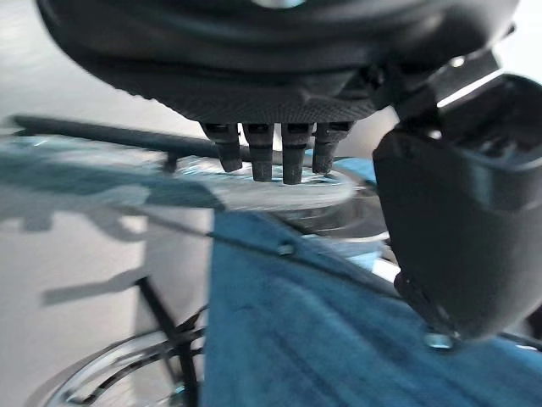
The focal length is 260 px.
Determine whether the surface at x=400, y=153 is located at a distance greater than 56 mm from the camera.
yep

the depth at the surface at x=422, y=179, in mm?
around 73 mm

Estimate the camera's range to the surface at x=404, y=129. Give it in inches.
around 3 in

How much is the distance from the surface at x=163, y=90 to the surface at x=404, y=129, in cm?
around 6 cm

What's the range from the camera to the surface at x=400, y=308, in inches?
around 6 in

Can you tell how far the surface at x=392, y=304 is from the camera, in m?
around 0.15 m

